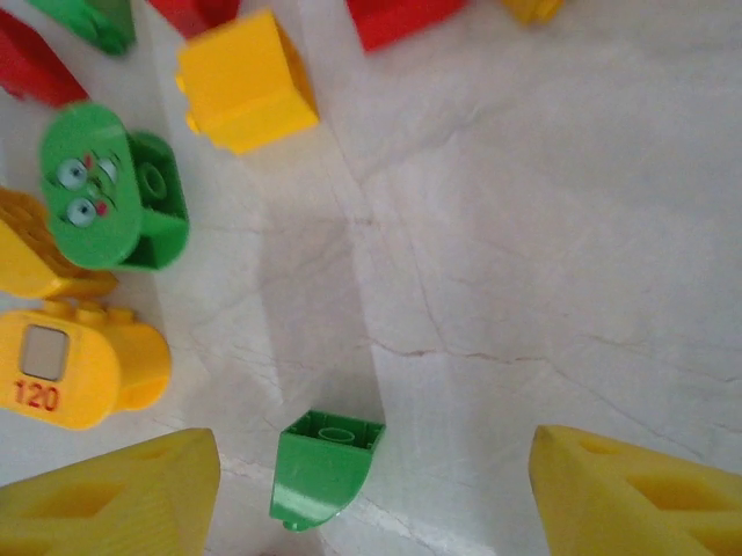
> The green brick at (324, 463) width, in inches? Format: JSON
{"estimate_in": 1.2}
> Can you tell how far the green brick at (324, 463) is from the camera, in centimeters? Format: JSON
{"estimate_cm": 14.5}
